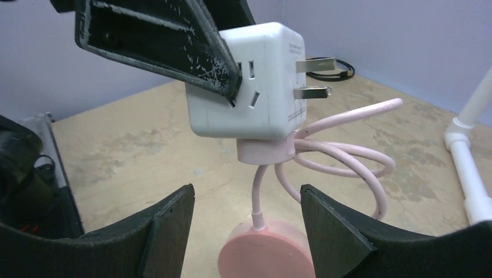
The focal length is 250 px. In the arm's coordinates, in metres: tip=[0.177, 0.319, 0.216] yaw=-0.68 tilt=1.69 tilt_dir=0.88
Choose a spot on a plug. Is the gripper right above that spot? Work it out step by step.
Plug: at (259, 119)
Where the gripper would land: below the picture
Gap right in the picture ~ 0.007 m
Gap up in the picture ~ 0.007 m
Picture right, in the arm's axes = (cos(yaw), sin(yaw)) = (cos(-0.68), sin(-0.68)) = (0.778, -0.629)
Picture up, in the arm's axes = (-sin(yaw), cos(yaw)) = (0.629, 0.778)
Move = gap right * picture right + gap up * picture up = 0.007 * (0.778, -0.629) + 0.007 * (0.629, 0.778) = (0.010, 0.001) m
New position = tip + move = (0.177, 0.319) + (0.010, 0.001) = (0.187, 0.320) m
Length of the move = sqrt(0.010**2 + 0.001**2) = 0.010 m
Lined up (within 0.02 m)? 0.010 < 0.02, so yes
